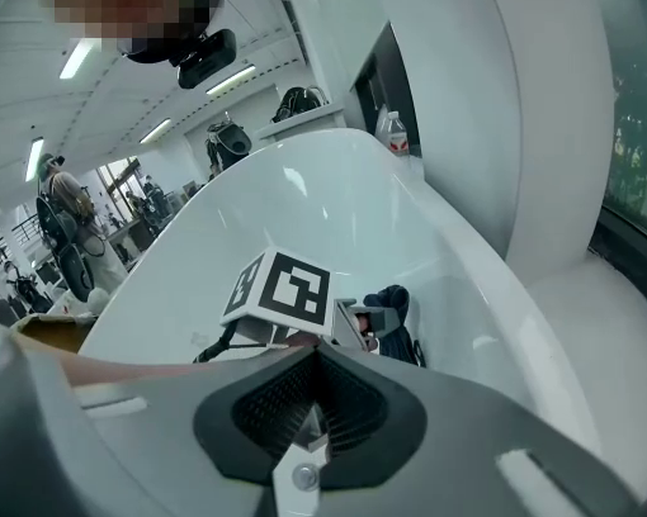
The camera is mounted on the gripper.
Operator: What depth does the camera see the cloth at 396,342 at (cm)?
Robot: 22 centimeters
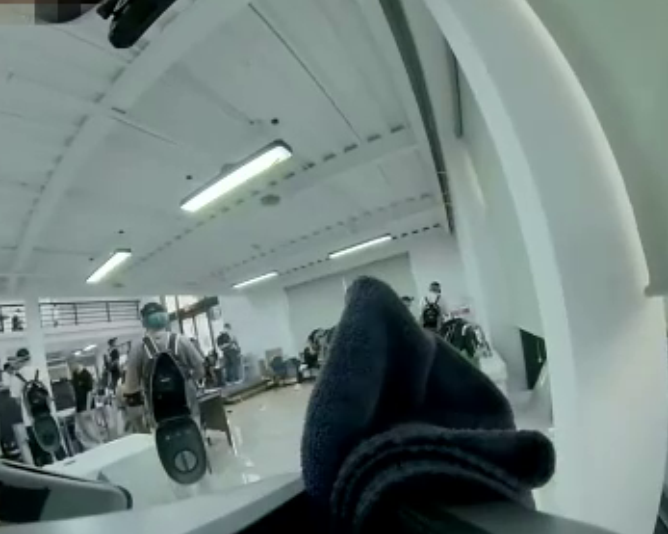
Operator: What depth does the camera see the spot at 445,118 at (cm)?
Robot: 216 centimeters
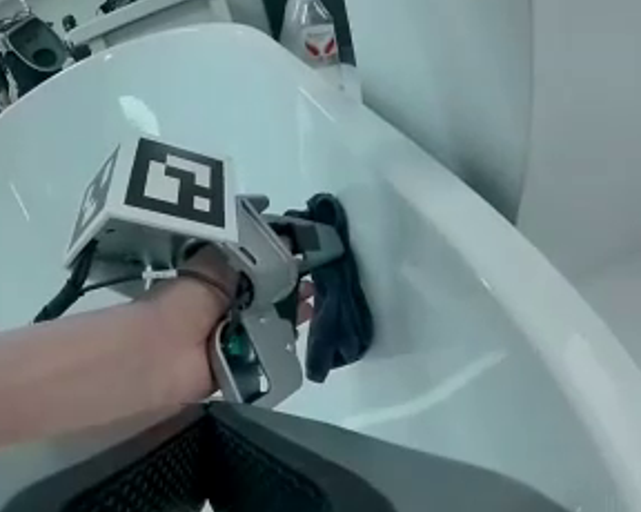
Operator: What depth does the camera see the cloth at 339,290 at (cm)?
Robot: 27 centimeters
